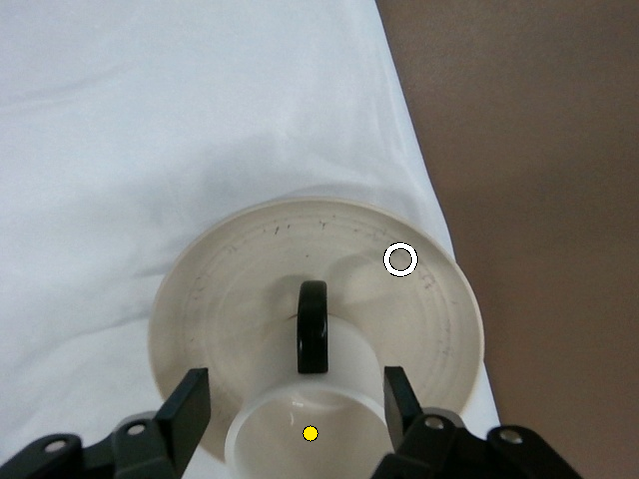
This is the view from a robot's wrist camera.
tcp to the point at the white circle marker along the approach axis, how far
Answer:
About 9.9 cm.
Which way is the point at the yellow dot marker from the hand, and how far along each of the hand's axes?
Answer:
0.3 cm to the right, then 9.7 cm down, then 11.1 cm forward.
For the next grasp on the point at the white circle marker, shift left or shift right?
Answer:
Right.
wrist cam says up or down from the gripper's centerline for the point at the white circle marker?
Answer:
Up.
